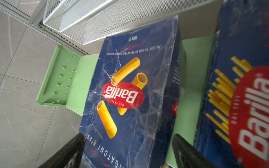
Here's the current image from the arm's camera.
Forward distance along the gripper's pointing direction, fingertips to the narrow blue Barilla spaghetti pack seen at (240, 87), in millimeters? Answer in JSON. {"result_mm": 18}
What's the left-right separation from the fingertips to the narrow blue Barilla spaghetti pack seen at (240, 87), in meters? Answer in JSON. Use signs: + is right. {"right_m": 0.105}
